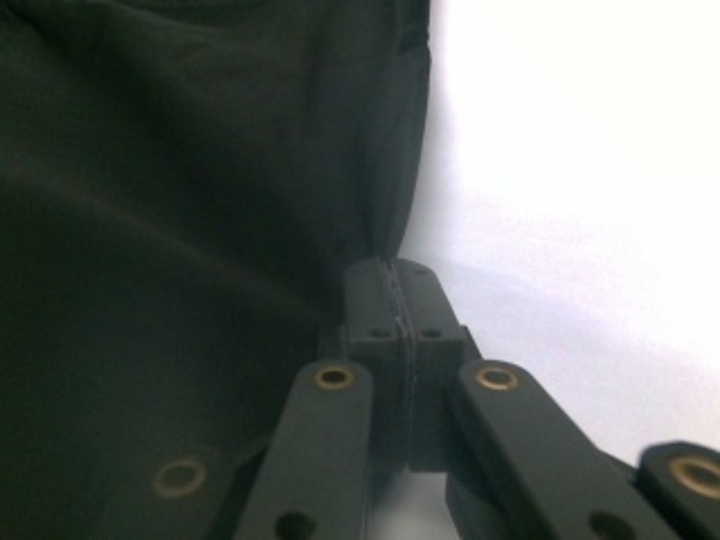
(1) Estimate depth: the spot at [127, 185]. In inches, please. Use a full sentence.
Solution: Seen from the camera, the spot at [127, 185] lies at a depth of 6.7 in.
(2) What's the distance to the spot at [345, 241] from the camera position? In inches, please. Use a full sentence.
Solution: The camera sees the spot at [345, 241] at a depth of 5.7 in.
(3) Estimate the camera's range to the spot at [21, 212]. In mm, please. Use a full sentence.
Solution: The camera sees the spot at [21, 212] at a depth of 160 mm.
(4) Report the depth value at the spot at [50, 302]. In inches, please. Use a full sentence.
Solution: From the viewpoint of this photo, the spot at [50, 302] is 5.6 in away.
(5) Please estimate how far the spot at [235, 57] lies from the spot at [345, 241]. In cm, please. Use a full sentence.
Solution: The spot at [235, 57] and the spot at [345, 241] are 9.9 cm apart.
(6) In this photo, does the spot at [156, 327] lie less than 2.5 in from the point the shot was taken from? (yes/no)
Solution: no
